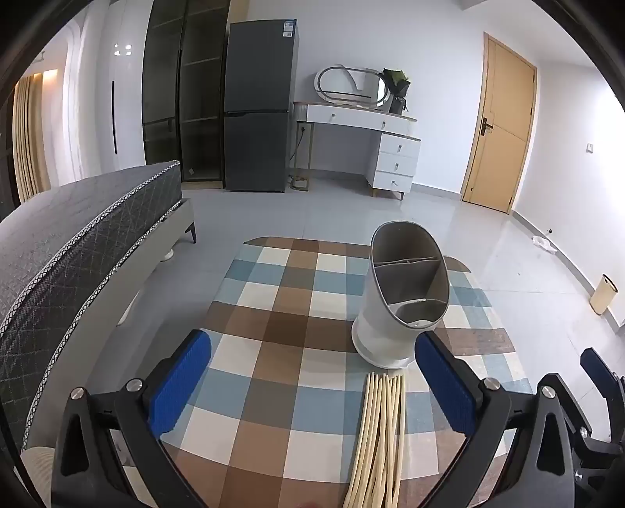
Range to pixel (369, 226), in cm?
The camera is 147.7 centimeters from pixel (369, 226).

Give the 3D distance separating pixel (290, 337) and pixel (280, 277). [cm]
About 14.3 centimeters, straight-line.

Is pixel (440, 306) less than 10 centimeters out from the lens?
no

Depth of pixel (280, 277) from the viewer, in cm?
46.6 centimeters or so.

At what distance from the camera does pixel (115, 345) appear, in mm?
The depth is 610 millimeters.

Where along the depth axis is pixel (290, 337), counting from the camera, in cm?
About 35.5 centimeters from the camera.

